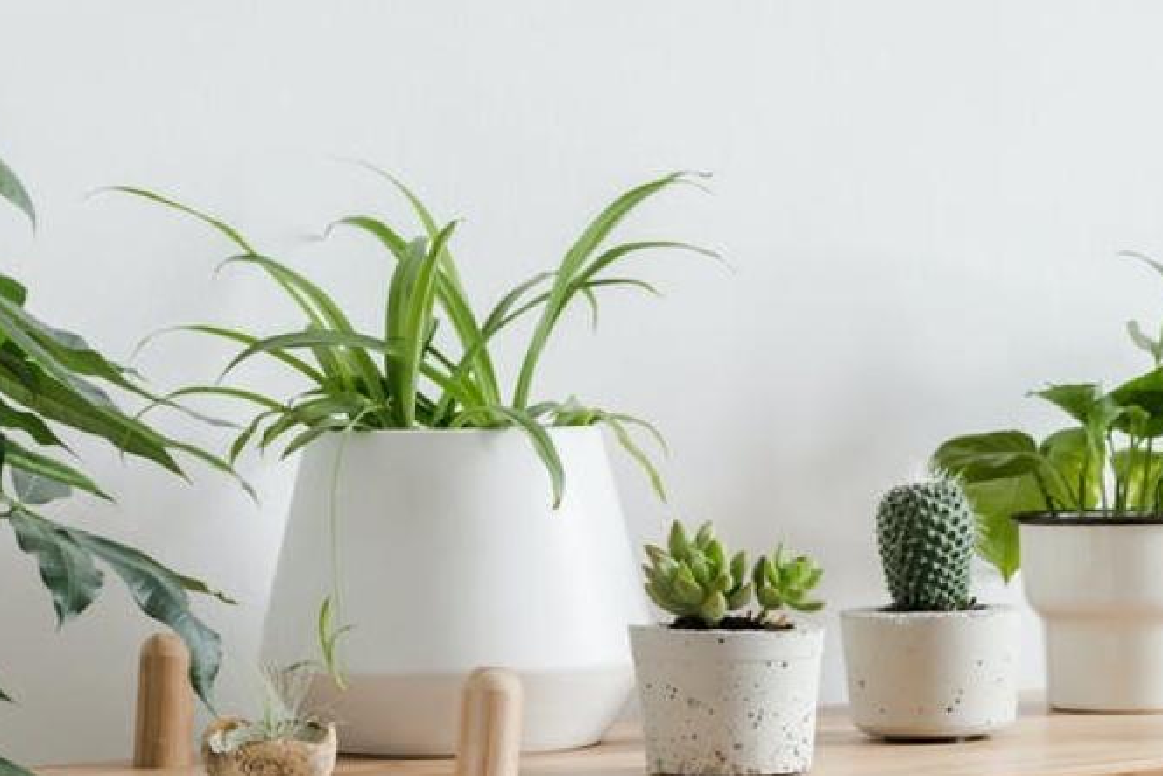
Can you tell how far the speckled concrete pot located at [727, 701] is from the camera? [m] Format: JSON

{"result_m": 1.71}

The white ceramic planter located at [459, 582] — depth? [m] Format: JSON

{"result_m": 1.76}

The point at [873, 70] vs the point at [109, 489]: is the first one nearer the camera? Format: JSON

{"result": false}

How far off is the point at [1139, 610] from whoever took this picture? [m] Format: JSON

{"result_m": 2.02}

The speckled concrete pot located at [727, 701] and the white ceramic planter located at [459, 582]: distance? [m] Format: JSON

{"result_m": 0.16}

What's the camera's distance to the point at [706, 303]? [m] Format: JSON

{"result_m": 2.09}

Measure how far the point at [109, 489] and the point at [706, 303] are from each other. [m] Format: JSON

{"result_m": 0.40}

